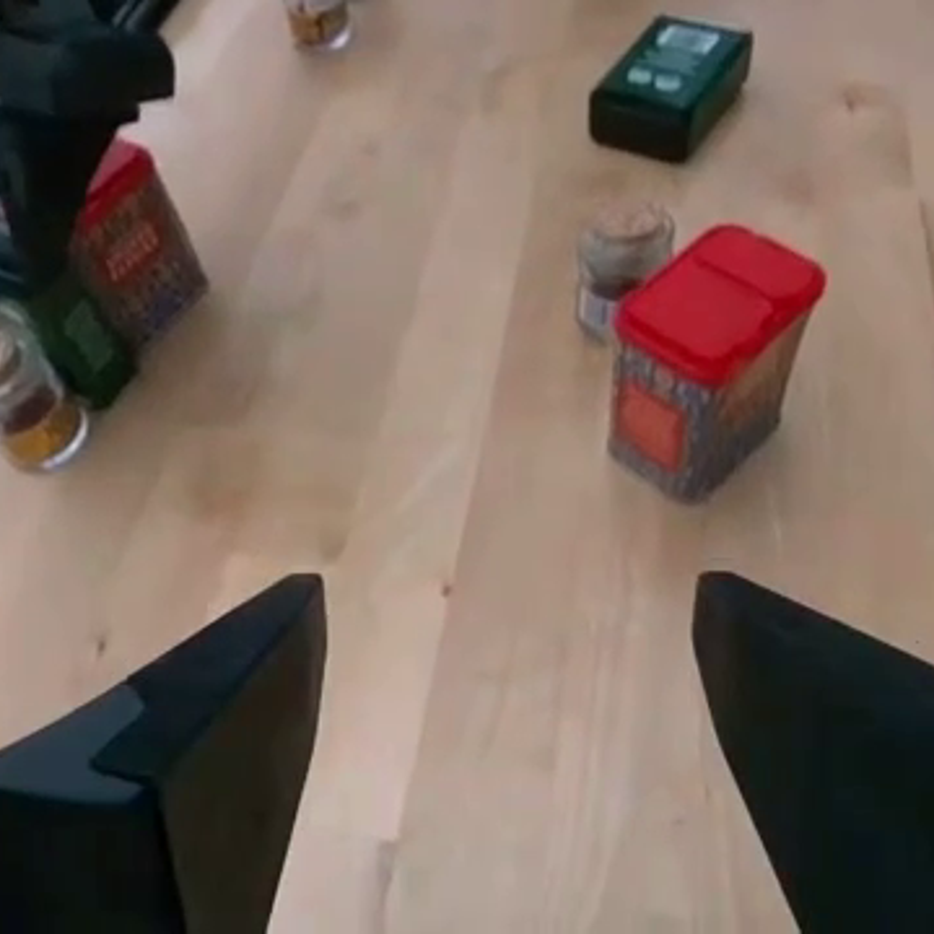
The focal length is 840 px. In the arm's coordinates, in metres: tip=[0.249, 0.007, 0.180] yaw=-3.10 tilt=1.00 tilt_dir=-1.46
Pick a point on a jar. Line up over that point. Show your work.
Jar: at (6, 387)
Spot straight below the gripper: (526, 903)
Offset right in the image ~ -0.202 m
Offset up in the image ~ 0.192 m
Image right, in the arm's axes = (cos(yaw), sin(yaw)) = (cos(-3.10), sin(-3.10)) = (-0.999, -0.042)
Image up, in the arm's axes = (-sin(yaw), cos(yaw)) = (0.042, -0.999)
Move = offset right * image right + offset up * image up = -0.202 * (-0.999, -0.042) + 0.192 * (0.042, -0.999) = (0.210, -0.183) m
Goal = tip + move = (0.249, 0.007) + (0.210, -0.183) = (0.459, -0.176) m
Distance to move = sqrt(0.210**2 + (-0.183)**2) = 0.279 m
Already lined up (within 0.02 m)? 0.279 >= 0.02, so no
